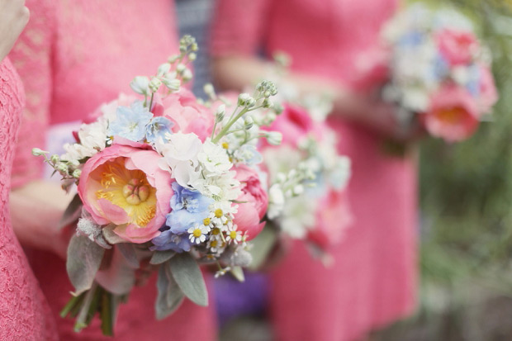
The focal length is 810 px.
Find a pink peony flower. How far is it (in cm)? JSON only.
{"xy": [126, 190], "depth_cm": 86.3}
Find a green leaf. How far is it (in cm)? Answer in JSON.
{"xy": [82, 262], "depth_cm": 91.7}
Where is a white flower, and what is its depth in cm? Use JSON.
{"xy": [181, 157], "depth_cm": 85.3}
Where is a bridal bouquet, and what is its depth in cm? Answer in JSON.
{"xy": [162, 192], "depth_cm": 84.4}
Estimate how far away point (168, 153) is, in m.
0.85
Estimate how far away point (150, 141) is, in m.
0.87
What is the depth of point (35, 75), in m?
0.99
